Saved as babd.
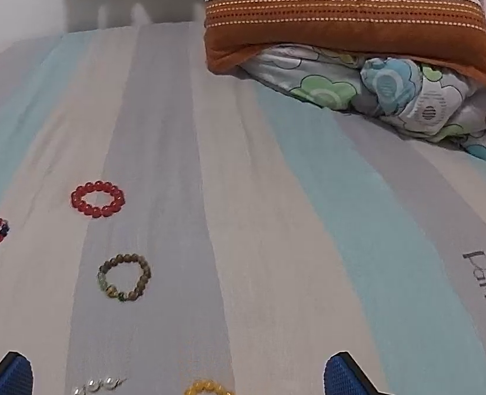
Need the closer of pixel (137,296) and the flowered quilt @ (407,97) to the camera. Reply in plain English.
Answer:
Going with pixel (137,296).
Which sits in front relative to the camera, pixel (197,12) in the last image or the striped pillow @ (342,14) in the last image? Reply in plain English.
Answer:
That's the striped pillow @ (342,14) in the last image.
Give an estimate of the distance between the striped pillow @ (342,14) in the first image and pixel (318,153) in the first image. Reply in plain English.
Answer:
roughly 0.305 m
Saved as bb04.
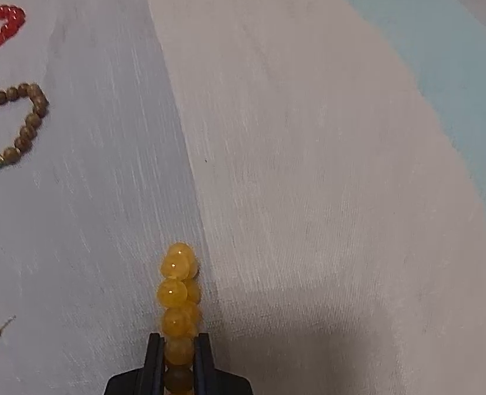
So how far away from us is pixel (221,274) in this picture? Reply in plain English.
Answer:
I'd say 0.145 m.
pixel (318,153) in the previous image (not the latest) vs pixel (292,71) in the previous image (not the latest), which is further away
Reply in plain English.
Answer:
Pixel (292,71) in the previous image (not the latest) is further.
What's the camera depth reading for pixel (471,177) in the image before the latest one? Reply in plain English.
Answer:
It's 0.629 m away.
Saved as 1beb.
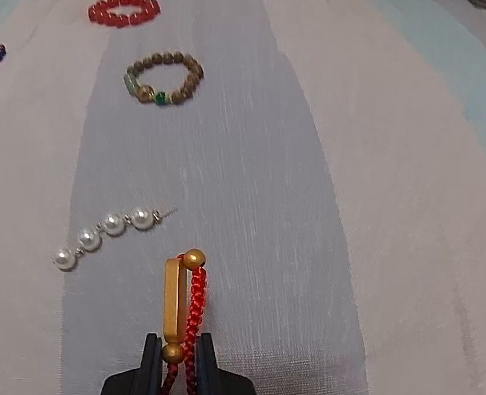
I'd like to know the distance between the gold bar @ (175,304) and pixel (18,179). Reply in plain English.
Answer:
Looks like 0.151 m.
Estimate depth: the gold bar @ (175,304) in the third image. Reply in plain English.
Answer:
Approximately 0.111 m.
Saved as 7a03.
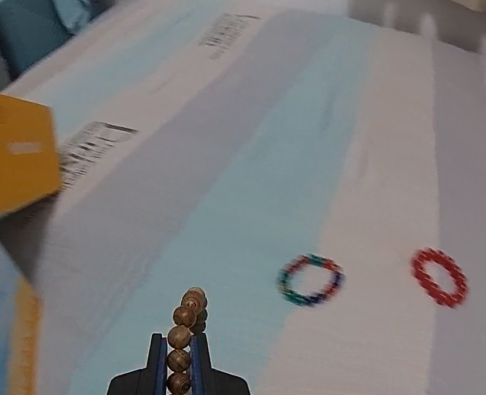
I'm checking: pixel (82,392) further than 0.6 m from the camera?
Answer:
no
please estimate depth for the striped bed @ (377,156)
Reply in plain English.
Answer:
About 0.538 m from the camera.
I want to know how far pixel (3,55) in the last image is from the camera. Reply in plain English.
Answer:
Pixel (3,55) in the last image sits about 0.865 m away.
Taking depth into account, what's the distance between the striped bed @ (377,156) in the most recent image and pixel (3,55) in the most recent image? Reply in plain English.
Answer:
Just about 1.037 m.
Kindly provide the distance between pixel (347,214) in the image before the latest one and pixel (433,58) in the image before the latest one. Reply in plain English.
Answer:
Somewhere around 0.245 m.
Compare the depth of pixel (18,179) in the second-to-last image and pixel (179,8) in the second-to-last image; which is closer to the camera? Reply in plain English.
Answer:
Looks like pixel (18,179) in the second-to-last image.
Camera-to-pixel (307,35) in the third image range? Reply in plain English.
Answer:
Around 0.311 m.
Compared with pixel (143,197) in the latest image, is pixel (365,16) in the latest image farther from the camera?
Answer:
yes
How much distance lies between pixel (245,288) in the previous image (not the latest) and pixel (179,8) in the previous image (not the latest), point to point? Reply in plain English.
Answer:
About 0.292 m.
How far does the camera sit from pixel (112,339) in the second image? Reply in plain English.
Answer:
It's about 0.129 m away.
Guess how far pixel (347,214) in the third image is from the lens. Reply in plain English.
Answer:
0.202 m, roughly.
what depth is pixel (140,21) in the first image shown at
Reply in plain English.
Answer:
It's about 1.096 m away.
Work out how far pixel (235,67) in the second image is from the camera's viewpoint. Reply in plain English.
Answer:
I'd estimate 0.202 m.
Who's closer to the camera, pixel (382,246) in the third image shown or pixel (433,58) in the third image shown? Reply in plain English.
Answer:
Pixel (382,246) in the third image shown.
